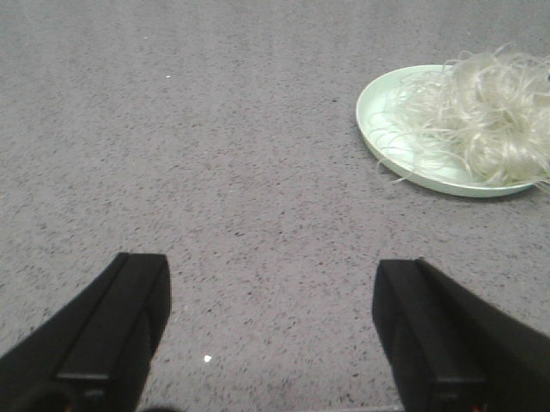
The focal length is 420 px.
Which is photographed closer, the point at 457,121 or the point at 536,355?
the point at 536,355

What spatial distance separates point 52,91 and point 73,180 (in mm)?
155

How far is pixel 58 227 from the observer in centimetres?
32.9

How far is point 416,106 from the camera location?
1.240ft

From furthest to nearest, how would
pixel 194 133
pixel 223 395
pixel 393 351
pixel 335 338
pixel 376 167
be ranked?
pixel 194 133
pixel 376 167
pixel 335 338
pixel 223 395
pixel 393 351

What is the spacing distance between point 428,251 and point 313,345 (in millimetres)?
112

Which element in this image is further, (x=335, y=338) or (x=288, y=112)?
(x=288, y=112)

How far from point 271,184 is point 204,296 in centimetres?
11.4

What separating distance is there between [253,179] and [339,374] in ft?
0.566

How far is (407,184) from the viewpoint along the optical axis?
1.166 ft

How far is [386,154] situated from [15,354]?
0.316m

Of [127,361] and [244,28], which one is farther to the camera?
[244,28]

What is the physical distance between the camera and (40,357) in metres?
0.072

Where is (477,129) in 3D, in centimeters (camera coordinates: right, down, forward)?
(15.8, -4.6, 33.4)

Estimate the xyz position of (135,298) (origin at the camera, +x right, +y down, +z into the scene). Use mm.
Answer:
(-30, 24, 90)

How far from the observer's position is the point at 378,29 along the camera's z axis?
55.6 centimetres

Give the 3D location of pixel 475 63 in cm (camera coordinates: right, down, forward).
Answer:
(16.9, -10.5, 36.0)

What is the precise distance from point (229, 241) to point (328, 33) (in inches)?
13.79

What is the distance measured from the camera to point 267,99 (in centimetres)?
44.8

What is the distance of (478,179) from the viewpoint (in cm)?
32.8

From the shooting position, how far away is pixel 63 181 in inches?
14.34

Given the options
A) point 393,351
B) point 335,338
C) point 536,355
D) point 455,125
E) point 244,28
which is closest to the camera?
point 536,355

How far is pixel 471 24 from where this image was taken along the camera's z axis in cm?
56.4
